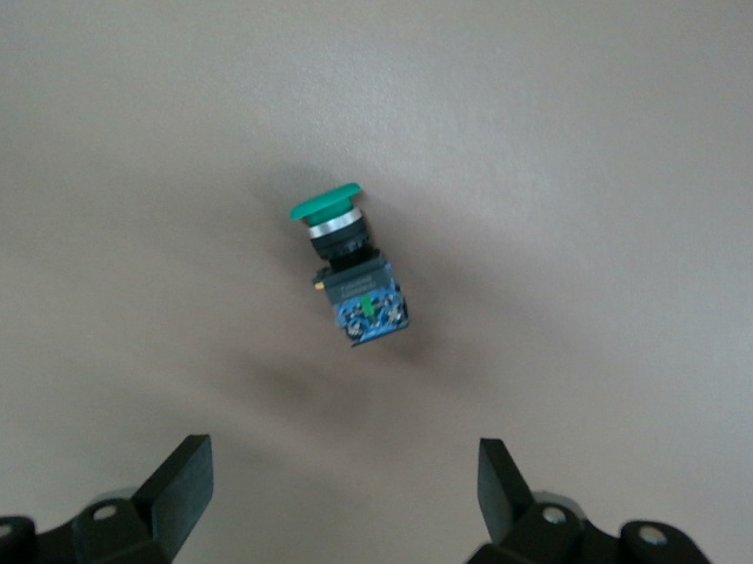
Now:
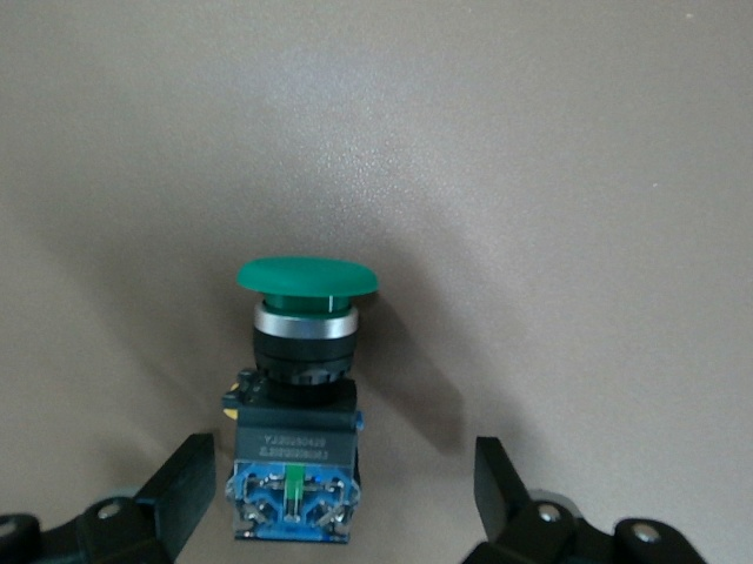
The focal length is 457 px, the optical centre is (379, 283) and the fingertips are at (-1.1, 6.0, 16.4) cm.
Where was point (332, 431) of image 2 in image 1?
[372, 270]
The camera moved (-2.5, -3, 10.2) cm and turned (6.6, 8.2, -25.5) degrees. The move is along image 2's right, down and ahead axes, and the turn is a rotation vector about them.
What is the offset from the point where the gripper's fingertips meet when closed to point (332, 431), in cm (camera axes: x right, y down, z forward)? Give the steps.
Match in image 1: (372, 270)
Lens distortion: small
With the camera's turn undone = (372, 270) rotated by (-6.6, -8.2, 25.5) degrees = (303, 305)
Disparity in y = 305 - 431 = -126 px
Pixels from centre = 305 - 283 = 22 px
Depth = (focal length * move down - pixels from centre * move ahead) / disparity = (457 * (-3) - 22 * 10.2) / (-126) = (-1371 - 224.4) / (-126) = -1595.4 / (-126) = 12.7 cm
Right of the camera = (x - centre x) * depth / focal length = (332 - 379) * 12.7 / 457 = -1.3 cm
Down from the camera = (y - centre y) * depth / focal length = (431 - 283) * 12.7 / 457 = 4.1 cm
From the fingertips = (right, down, depth) - fingertips = (-1.3, 4.1, 12.7) - (-1.1, 6.0, 16.4) = (-0.2, -1.9, -3.7) cm
If I closed now, would that point be between the fingertips? no
